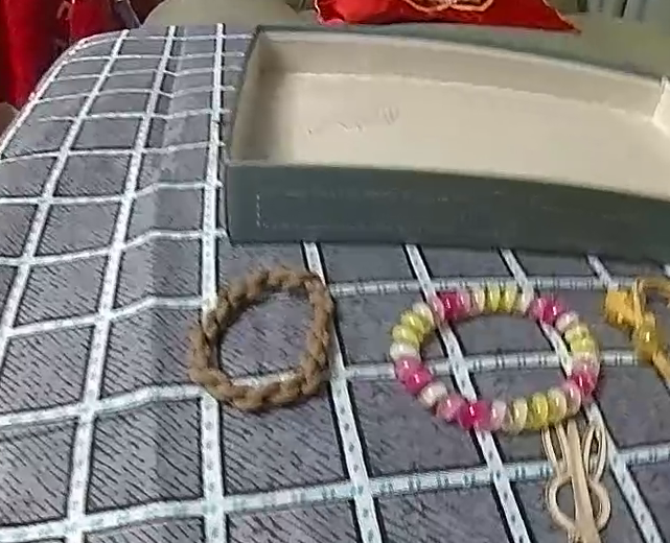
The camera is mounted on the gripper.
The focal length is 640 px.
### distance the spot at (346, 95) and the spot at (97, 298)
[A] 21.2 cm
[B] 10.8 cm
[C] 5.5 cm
A

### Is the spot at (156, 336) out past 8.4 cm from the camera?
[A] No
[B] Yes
B

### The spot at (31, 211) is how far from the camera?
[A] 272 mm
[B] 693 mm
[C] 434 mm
A

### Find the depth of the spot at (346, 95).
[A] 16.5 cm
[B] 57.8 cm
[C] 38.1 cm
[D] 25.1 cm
C

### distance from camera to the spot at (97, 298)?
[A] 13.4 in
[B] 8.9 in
B

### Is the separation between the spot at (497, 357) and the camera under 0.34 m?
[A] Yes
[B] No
A

